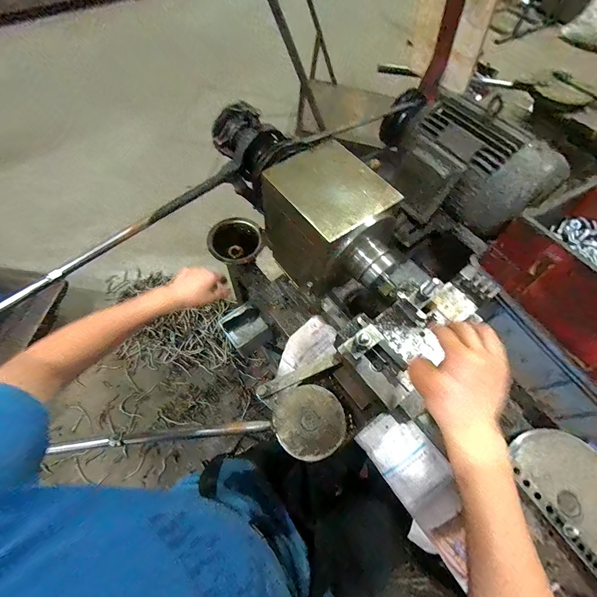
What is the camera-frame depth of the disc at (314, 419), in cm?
42.5
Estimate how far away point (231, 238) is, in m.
0.697
